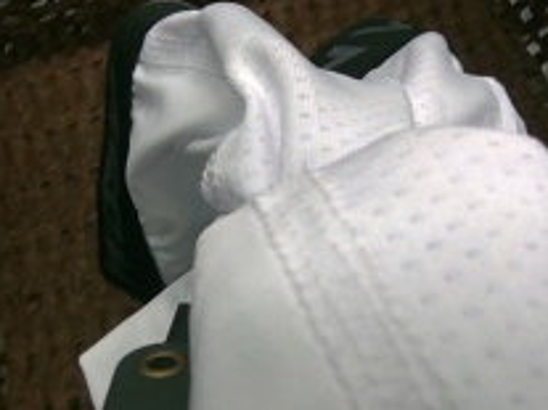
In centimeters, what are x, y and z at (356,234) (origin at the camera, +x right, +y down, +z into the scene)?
(1.0, 0.4, 7.2)

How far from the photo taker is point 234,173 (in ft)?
0.321

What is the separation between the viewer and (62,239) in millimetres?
239

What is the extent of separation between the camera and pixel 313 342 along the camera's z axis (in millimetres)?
66

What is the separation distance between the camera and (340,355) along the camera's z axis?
64 millimetres

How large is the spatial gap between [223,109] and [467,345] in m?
0.068

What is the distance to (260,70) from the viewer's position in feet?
0.354

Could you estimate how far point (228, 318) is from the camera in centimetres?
7.5

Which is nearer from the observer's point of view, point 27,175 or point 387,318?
point 387,318

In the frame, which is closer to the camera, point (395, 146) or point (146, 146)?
point (395, 146)

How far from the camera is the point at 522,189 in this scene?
3.02 inches

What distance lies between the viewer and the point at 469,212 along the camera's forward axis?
74 millimetres

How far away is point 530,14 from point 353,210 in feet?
0.736

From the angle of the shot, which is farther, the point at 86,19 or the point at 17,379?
the point at 86,19

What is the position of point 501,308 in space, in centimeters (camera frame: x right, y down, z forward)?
(2.6, 1.2, 6.5)

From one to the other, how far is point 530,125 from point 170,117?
0.590 feet

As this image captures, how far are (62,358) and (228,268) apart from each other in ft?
0.539

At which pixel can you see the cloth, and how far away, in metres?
[411,297], 0.065 metres
